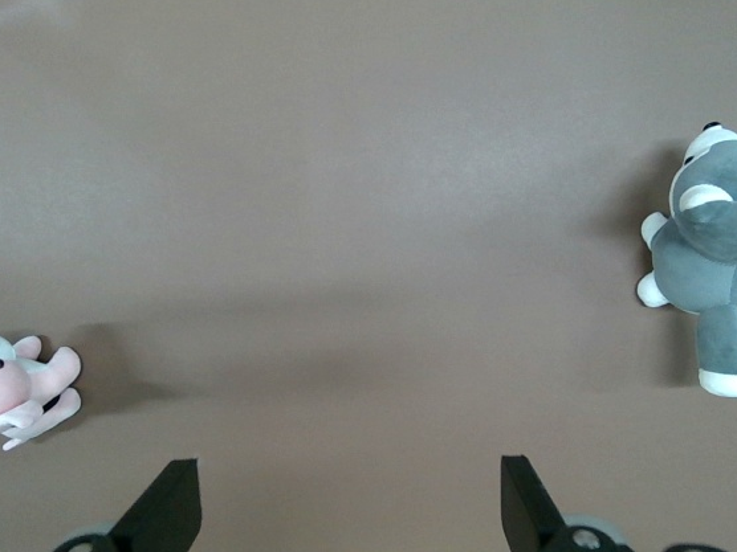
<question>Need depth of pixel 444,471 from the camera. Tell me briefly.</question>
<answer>About 65.1 centimeters.</answer>
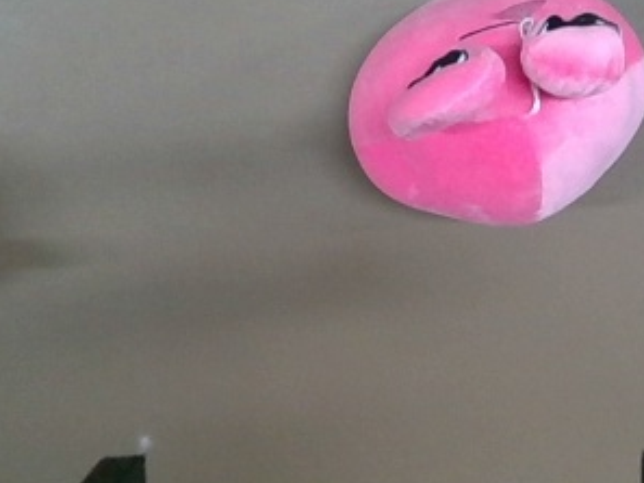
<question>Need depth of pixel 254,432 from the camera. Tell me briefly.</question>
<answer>About 68.9 centimeters.</answer>
